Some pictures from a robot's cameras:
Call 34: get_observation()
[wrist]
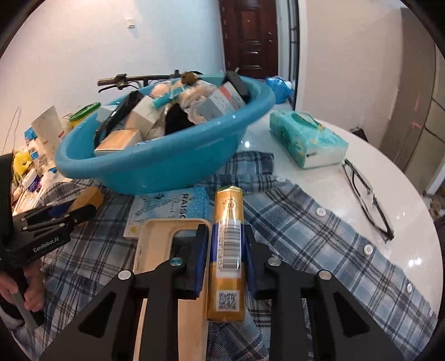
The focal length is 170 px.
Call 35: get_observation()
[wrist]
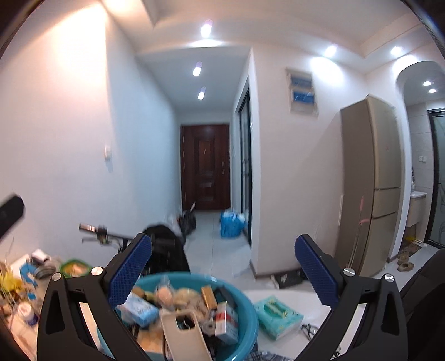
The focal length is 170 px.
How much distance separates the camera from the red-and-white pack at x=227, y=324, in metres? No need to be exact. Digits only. 0.25
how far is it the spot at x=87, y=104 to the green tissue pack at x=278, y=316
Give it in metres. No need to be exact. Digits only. 1.42
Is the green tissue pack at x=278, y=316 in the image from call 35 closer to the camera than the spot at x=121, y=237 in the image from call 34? no
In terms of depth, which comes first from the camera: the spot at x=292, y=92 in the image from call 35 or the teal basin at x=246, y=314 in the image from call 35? teal basin at x=246, y=314 in the image from call 35
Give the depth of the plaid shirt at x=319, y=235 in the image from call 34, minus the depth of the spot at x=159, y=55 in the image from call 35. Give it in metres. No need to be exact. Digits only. -1.21
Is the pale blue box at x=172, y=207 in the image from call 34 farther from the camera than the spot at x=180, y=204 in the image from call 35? no
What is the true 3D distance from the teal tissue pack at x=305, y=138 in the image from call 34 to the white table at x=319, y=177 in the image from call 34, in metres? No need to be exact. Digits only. 0.06
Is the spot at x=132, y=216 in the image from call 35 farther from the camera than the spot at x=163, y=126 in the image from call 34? yes
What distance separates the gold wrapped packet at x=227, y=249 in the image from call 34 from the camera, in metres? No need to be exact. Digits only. 0.10
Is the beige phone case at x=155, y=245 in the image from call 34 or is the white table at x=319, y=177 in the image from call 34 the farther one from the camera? white table
